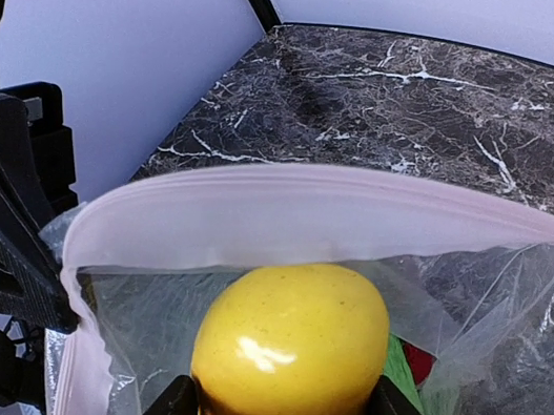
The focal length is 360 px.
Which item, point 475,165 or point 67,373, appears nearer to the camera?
point 67,373

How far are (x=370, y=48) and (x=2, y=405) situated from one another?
2.346 feet

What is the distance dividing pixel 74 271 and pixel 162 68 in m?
0.603

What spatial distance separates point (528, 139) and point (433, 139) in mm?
113

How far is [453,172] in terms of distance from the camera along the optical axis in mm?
348

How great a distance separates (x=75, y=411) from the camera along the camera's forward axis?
0.077 m

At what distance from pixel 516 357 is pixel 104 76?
0.652m

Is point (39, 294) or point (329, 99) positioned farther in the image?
point (329, 99)

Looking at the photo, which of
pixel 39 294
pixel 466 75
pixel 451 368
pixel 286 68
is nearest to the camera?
pixel 39 294

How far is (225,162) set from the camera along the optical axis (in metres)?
0.495

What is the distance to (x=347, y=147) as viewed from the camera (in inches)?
16.64

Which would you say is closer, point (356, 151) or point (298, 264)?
point (298, 264)

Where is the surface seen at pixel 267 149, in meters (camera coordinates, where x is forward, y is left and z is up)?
(0.476, 0.013, 0.077)

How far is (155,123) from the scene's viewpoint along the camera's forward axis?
616 mm

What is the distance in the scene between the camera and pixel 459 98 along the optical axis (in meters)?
0.395

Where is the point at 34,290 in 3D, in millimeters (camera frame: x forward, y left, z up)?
(67, 55, -18)

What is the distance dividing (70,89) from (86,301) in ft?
1.778

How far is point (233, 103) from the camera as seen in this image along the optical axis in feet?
1.863

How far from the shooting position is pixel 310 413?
7.0 cm

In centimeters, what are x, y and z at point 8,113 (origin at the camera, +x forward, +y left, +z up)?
(9.1, 8.6, 3.0)

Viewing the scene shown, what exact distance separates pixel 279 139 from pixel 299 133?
28 mm

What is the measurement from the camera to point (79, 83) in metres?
0.492

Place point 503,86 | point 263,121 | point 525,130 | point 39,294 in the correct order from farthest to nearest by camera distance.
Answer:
point 263,121
point 503,86
point 525,130
point 39,294
